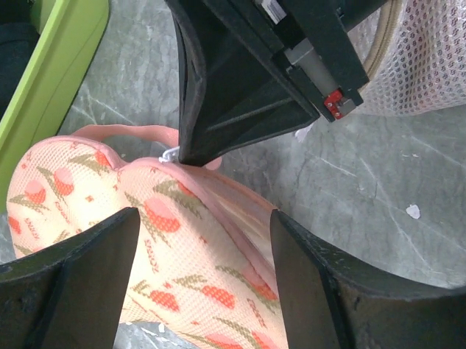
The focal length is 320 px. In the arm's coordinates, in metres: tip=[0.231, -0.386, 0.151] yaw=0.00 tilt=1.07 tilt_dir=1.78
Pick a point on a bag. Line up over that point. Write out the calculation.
Bag: pixel (201, 290)
Where the gripper would land: (213, 216)
Offset right in the image ≈ -0.015 m
Offset up in the image ≈ -0.041 m
Image right, in the arm's axes = (cos(yaw), sin(yaw)) = (cos(0.00), sin(0.00)) = (1.000, 0.000)
Image up, in the arm's axes = (-sin(yaw), cos(yaw)) = (0.000, 1.000)
Move = offset right × image right + offset up × image up = -0.015 × (1.000, 0.000) + (-0.041) × (0.000, 1.000) = (-0.015, -0.041) m
Target = tip + move = (0.231, -0.386) + (-0.015, -0.041) = (0.216, -0.427) m
Distance to move = √((-0.015)² + (-0.041)²) = 0.044 m
Lined up already (within 0.02 m)? 0.044 ≥ 0.02, so no
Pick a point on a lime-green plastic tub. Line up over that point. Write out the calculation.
Lime-green plastic tub: pixel (76, 33)
Where the gripper would land: (213, 216)
Offset right in the image ≈ -0.182 m
Offset up in the image ≈ 0.184 m
Image right, in the arm's axes = (cos(yaw), sin(yaw)) = (cos(0.00), sin(0.00)) = (1.000, 0.000)
Image up, in the arm's axes = (-sin(yaw), cos(yaw)) = (0.000, 1.000)
Move = offset right × image right + offset up × image up = -0.182 × (1.000, 0.000) + 0.184 × (0.000, 1.000) = (-0.182, 0.184) m
Target = tip + move = (0.231, -0.386) + (-0.182, 0.184) = (0.049, -0.202) m
Distance to move = √((-0.182)² + 0.184²) = 0.259 m
Lined up already (within 0.02 m)? 0.259 ≥ 0.02, so no
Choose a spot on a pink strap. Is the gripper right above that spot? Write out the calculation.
Pink strap: pixel (154, 132)
Where the gripper would land: (213, 216)
Offset right in the image ≈ -0.110 m
Offset up in the image ≈ 0.085 m
Image right, in the arm's axes = (cos(yaw), sin(yaw)) = (cos(0.00), sin(0.00)) = (1.000, 0.000)
Image up, in the arm's axes = (-sin(yaw), cos(yaw)) = (0.000, 1.000)
Move = offset right × image right + offset up × image up = -0.110 × (1.000, 0.000) + 0.085 × (0.000, 1.000) = (-0.110, 0.085) m
Target = tip + move = (0.231, -0.386) + (-0.110, 0.085) = (0.121, -0.301) m
Distance to move = √((-0.110)² + 0.085²) = 0.139 m
Lined up (within 0.02 m)? 0.139 ≥ 0.02, so no
